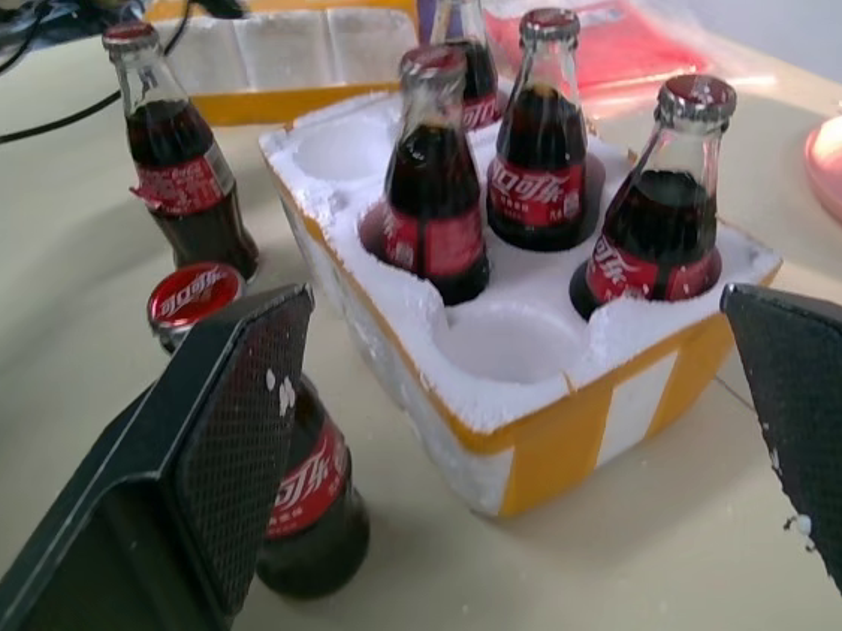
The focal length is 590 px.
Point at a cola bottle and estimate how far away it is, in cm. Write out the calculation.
Location: (187, 183)
Endpoints: (137, 174), (212, 137)
Span in the image = √((212 - 137)² + (174 - 137)²) = 84 px
True span ≈ 4.8 cm
Depth = focal length × true span / span in the image = 590 × 4.8 / 84 = 33.7 cm
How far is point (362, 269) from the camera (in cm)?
28.0
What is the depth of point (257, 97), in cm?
54.2
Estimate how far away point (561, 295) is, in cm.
28.8
